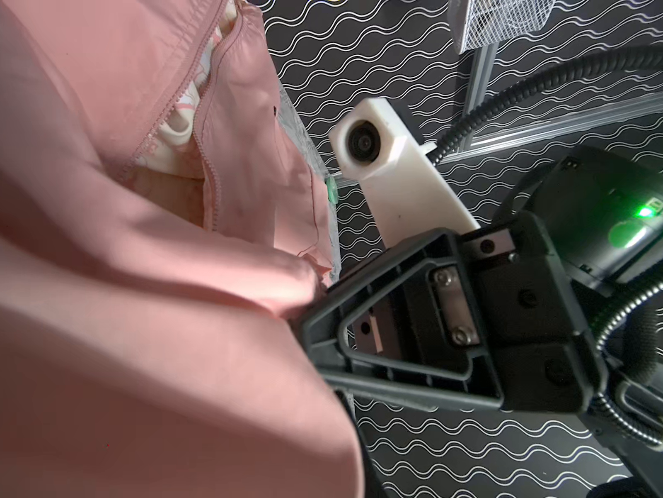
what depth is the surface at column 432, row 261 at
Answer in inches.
4.7
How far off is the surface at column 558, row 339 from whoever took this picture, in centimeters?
10.6
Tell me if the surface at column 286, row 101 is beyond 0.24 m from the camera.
yes
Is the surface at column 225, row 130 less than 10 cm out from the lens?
no
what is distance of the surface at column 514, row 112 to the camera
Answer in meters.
0.687
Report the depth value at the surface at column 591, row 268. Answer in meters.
0.152
